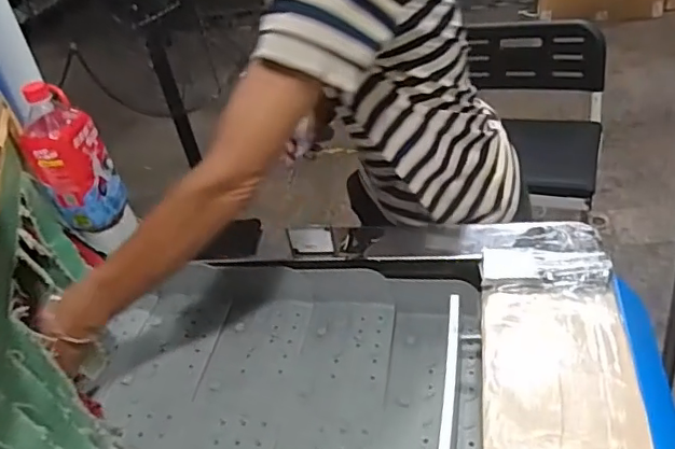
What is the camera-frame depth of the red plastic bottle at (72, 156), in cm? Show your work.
Edge pixels: (30, 82), (104, 229)
Physical span parallel to the image plane ≈ 23.9 cm
Span in the image = √((104 − 30)² + (229 − 82)²) = 165 px
Focal length ≈ 610 px
Distance = focal length × physical span ÷ span in the image = 610 × 23.9 ÷ 165 = 88.4 cm
